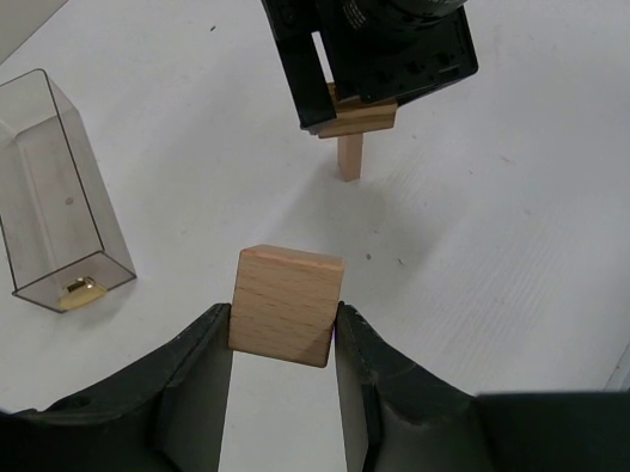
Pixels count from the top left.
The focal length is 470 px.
Q: Compute the lateral displacement of the light-tan wood block at pixel (x=350, y=143) from the center of the fingertips. (in cm)
A: Right: 4.8 centimeters
Q: Along the gripper's forward direction, how far do the fingertips have left to the light-tan wood block at pixel (x=350, y=143)? (in cm)
A: Approx. 23.7 centimeters
